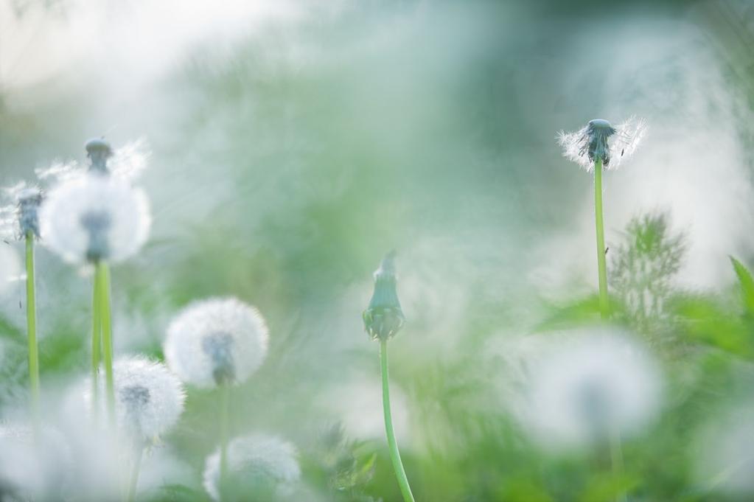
Can I get the width of the dandelion seed @ [591, 391]? A rough figure will do. Tell me briefly.

Approximately 0.05 m.

Work out how far the partially blown dandelion @ [596, 159] is from the green stem @ [32, 333]. A rough figure will do. Tell me briefly.

Best guess: 0.19 m.

